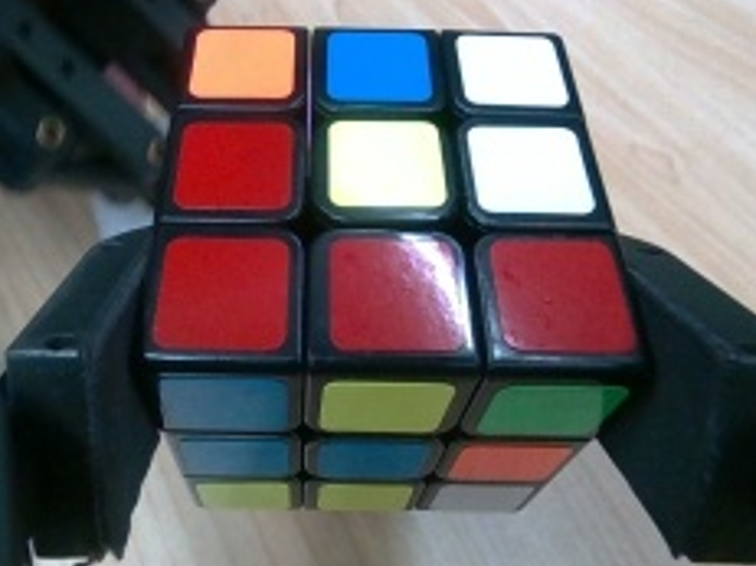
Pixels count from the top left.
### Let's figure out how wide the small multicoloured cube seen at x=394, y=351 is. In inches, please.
1.9 in.

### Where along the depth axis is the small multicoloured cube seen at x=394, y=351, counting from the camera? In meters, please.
0.067 m.

